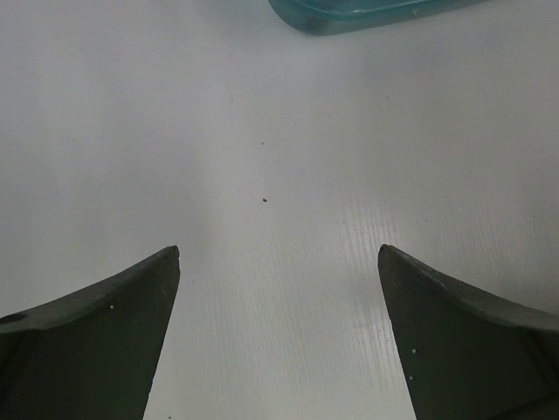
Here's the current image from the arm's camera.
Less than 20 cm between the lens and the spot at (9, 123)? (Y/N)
N.

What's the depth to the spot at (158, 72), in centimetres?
29.3 cm from the camera.

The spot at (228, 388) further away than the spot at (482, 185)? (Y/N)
N.

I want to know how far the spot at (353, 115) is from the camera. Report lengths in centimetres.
32.0 cm, roughly.

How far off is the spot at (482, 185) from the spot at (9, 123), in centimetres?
I get 42.9 cm.

